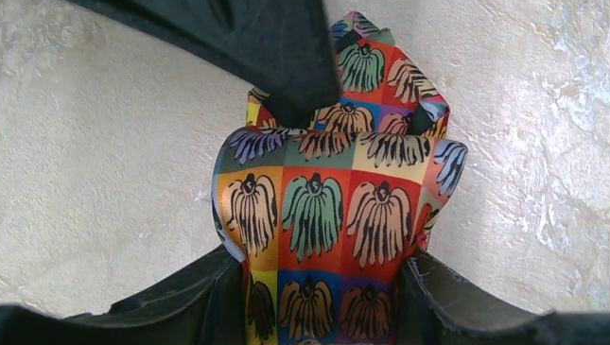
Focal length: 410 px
the surface at (236, 116) ↔ the surface at (126, 138) distance:
4.6cm.
camera-to-surface at (514, 158) distance:
15.1cm.
depth of the surface at (281, 344):
10.4cm.
